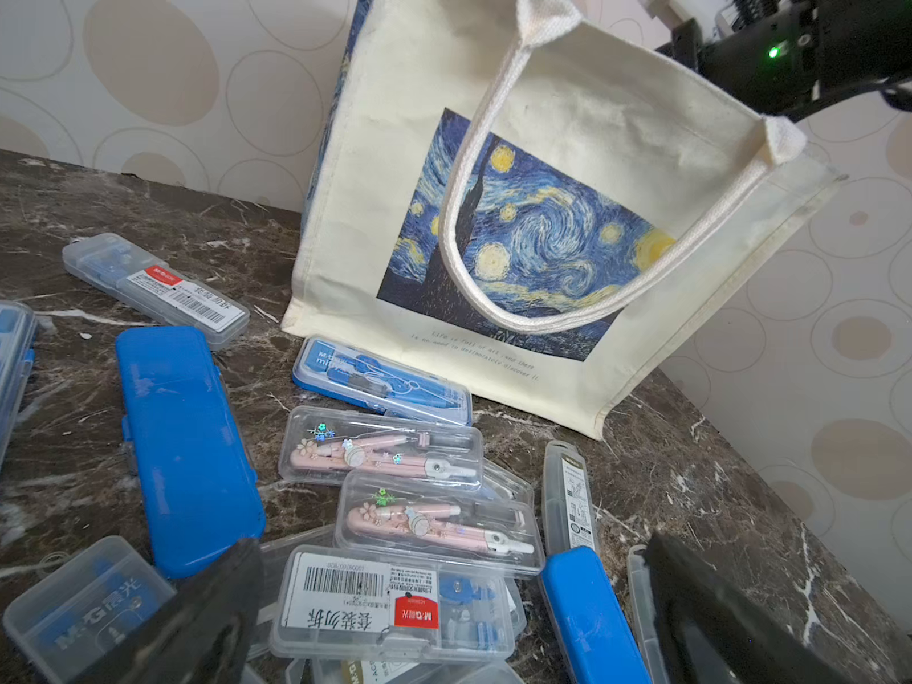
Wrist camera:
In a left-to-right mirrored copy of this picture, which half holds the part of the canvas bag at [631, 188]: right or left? left
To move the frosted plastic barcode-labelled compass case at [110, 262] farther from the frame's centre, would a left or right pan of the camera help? right
